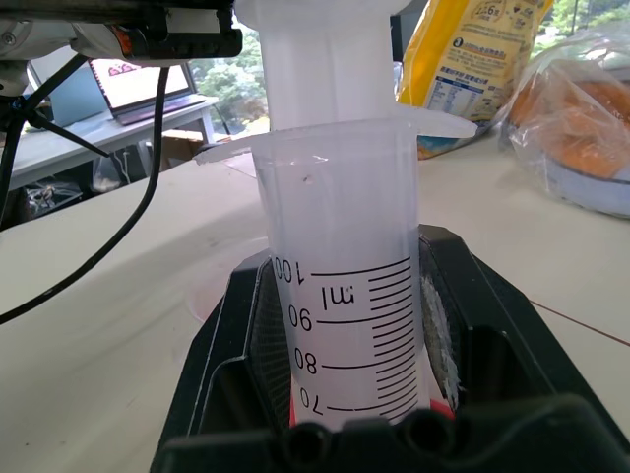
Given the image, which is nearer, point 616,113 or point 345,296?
point 345,296

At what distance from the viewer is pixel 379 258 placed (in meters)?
0.077

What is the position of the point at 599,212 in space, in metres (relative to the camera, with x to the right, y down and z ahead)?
(0.247, -0.021, 0.326)

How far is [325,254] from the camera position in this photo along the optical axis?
7.6 centimetres

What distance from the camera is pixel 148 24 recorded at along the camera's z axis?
113mm

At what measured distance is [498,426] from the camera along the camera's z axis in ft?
0.176

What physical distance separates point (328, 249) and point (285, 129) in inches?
0.96

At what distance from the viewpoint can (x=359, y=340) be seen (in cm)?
8.1

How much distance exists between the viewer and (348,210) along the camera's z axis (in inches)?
2.94

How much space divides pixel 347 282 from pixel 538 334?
0.111 ft

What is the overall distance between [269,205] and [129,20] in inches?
3.13

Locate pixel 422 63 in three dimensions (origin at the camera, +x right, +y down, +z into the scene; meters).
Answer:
(0.131, -0.200, 0.446)

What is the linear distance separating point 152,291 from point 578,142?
1.195ft

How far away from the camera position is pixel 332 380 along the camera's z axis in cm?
8.4

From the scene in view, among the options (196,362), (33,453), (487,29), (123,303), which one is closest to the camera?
(196,362)

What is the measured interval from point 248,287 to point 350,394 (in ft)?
0.109

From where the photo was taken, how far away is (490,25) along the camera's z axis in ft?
1.339

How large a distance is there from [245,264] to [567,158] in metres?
0.334

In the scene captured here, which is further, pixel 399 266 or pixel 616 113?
pixel 616 113

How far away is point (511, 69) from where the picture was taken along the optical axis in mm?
435

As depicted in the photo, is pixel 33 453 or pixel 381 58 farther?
pixel 33 453

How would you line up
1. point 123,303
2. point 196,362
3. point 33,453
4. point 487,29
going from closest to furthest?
1. point 196,362
2. point 33,453
3. point 123,303
4. point 487,29

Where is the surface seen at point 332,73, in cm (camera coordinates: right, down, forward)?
(0.4, -3.1, 7.4)
